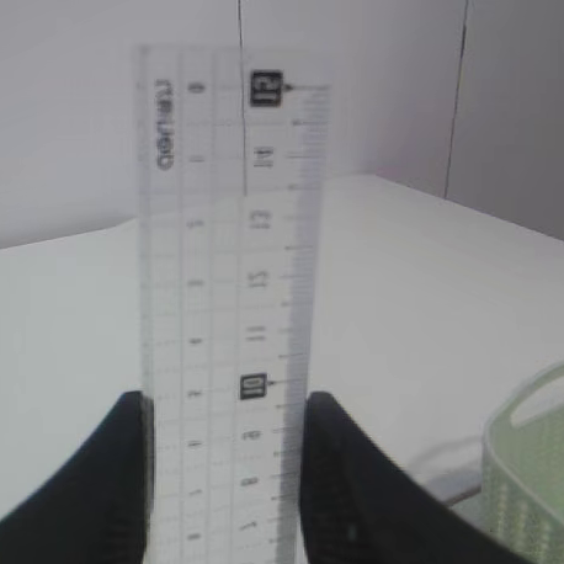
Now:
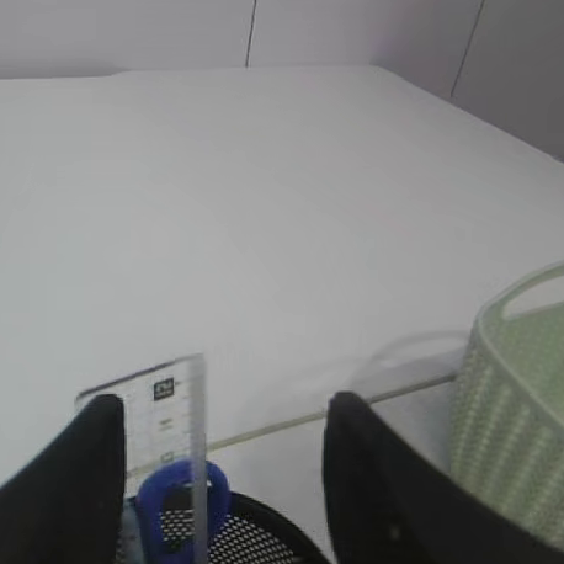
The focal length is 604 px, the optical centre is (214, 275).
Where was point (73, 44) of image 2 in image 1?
[85, 203]
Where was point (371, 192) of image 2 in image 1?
[379, 300]
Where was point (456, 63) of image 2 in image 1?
[444, 157]
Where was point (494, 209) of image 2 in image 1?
[503, 299]
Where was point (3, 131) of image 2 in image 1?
[27, 294]
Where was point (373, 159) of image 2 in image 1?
[377, 266]
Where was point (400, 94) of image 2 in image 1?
[394, 197]
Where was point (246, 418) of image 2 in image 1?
hidden
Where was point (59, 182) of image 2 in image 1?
[82, 337]
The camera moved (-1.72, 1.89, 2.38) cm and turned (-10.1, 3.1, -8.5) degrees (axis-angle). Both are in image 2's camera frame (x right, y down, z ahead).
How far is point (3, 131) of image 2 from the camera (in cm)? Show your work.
Match in image 1: (27, 294)
Lens distortion: small
Without the rotation = (27, 294) rotated by (10.1, -3.1, 8.5) degrees = (-5, 155)
Disparity in y = 155 - 131 = 24 px
Pixels from centre = 155 - 275 = -120 px
Depth = (focal length * move down - pixels from centre * move ahead) / disparity = (604 * 1.89 - (-120) * 2.38) / 24 = (1141.56 - (-285.6)) / 24 = 1427.16 / 24 = 59.5 cm
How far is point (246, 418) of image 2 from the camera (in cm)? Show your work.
Match in image 1: hidden, so can't triangulate
Depth by eye: about 32.7 cm
